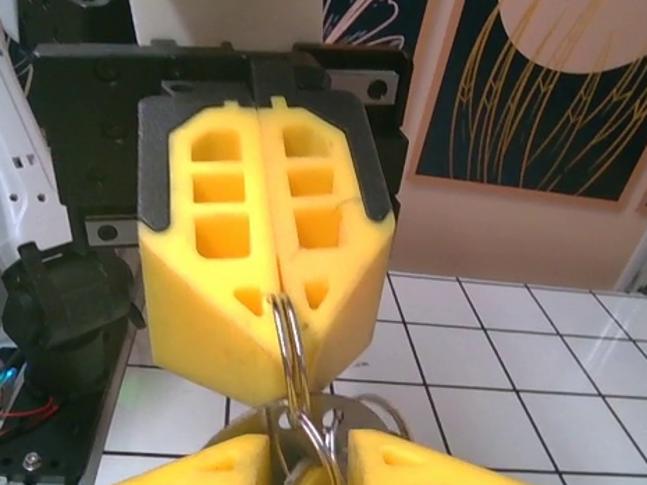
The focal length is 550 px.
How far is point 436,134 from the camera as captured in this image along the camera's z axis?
0.730 m

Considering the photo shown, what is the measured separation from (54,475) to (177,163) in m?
0.382

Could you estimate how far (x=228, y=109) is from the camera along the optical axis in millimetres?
122

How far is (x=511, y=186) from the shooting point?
30.70 inches

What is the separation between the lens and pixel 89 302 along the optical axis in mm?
400

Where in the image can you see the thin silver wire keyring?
(285, 336)

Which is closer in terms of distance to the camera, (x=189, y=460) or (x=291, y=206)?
(x=189, y=460)

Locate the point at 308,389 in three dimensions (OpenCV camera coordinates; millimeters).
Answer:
(-3, 25, 92)

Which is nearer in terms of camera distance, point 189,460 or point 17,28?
point 189,460

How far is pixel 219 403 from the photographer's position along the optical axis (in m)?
0.492

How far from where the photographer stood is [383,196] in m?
0.115

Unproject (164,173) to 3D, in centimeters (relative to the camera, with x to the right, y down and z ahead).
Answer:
(-3.2, -1.4, 10.9)

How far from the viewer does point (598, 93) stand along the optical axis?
2.378ft

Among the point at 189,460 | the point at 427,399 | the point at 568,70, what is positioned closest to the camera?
the point at 189,460

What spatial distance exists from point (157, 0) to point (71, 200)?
5.8 centimetres

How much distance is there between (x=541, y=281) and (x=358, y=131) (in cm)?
81.6

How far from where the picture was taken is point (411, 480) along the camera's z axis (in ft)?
0.235

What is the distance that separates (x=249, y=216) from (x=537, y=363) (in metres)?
0.600
